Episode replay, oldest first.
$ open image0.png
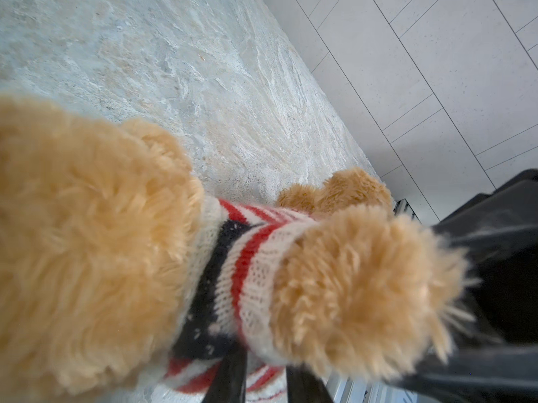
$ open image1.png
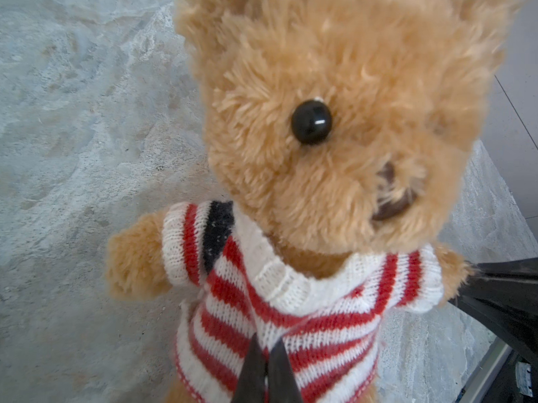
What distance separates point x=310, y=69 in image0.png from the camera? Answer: About 64.7cm.
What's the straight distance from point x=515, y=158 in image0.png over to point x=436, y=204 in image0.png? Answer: About 16.2cm.
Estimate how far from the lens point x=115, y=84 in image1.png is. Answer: About 20.4cm.
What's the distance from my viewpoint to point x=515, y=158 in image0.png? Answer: About 48.9cm.
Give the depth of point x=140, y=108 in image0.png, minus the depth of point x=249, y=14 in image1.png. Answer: 16.5cm.
